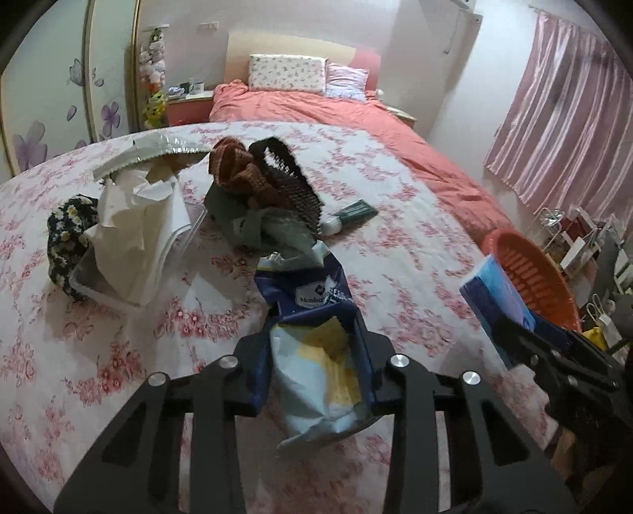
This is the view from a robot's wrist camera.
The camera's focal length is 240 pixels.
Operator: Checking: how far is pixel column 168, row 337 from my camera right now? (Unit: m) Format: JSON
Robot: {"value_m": 0.119}
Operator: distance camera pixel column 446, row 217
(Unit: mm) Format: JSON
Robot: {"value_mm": 272}
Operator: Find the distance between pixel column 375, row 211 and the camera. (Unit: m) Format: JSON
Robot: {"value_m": 0.238}
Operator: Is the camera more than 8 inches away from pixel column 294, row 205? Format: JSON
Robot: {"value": false}
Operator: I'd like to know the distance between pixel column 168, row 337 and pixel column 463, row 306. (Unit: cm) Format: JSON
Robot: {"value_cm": 22.2}
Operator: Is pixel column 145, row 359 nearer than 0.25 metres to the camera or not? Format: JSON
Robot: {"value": true}
